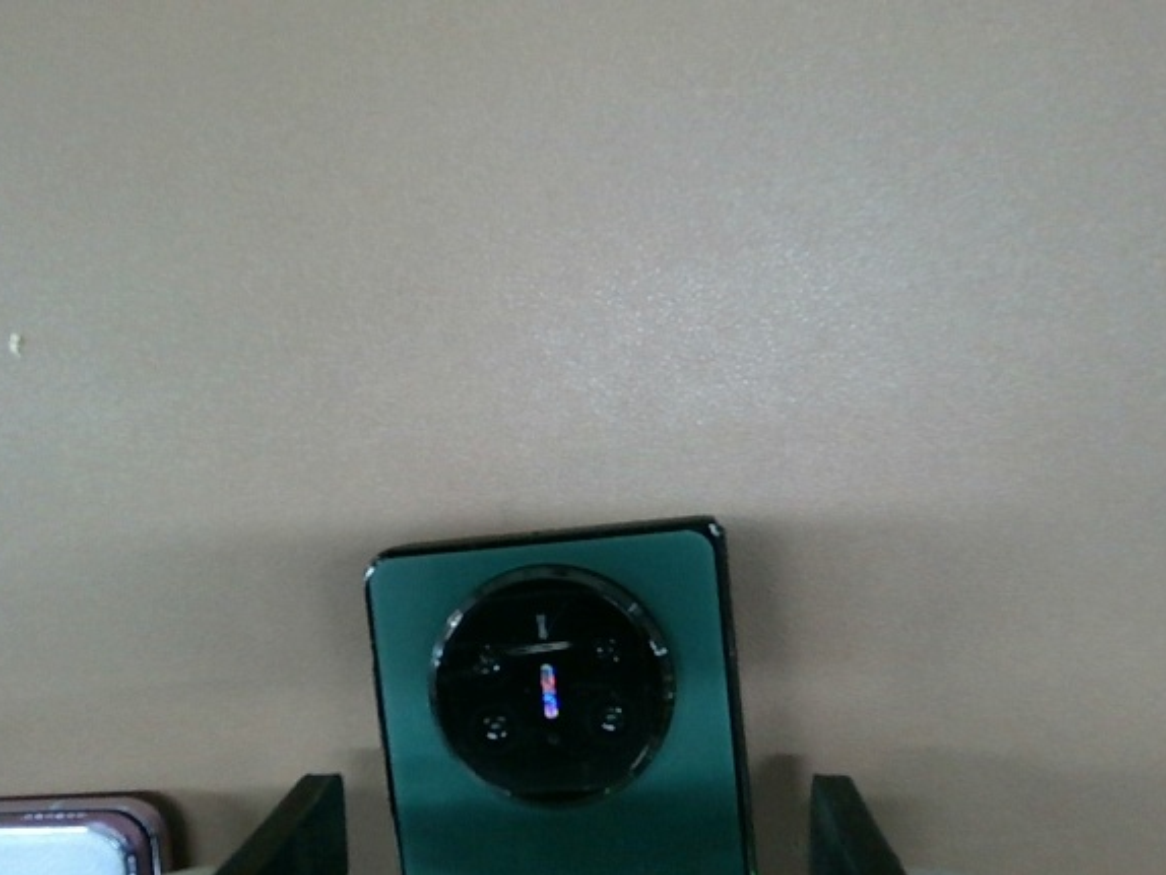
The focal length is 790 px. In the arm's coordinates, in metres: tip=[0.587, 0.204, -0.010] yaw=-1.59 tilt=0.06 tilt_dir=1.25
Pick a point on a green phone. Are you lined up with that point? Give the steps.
Green phone: pixel (561, 764)
Spot straight below the gripper: (578, 793)
Offset right in the picture ≈ -0.001 m
Offset up in the picture ≈ 0.013 m
Picture right, in the arm's axes = (cos(yaw), sin(yaw)) = (cos(-1.59), sin(-1.59)) = (-0.019, -1.000)
Picture up, in the arm's axes = (-sin(yaw), cos(yaw)) = (1.000, -0.019)
Move = offset right × picture right + offset up × picture up = -0.001 × (-0.019, -1.000) + 0.013 × (1.000, -0.019) = (0.013, 0.001) m
Goal = tip + move = (0.587, 0.204) + (0.013, 0.001) = (0.600, 0.205) m
Distance to move = √(0.013² + 0.001²) = 0.013 m
Lined up (within 0.02 m)? 0.013 < 0.02, so yes
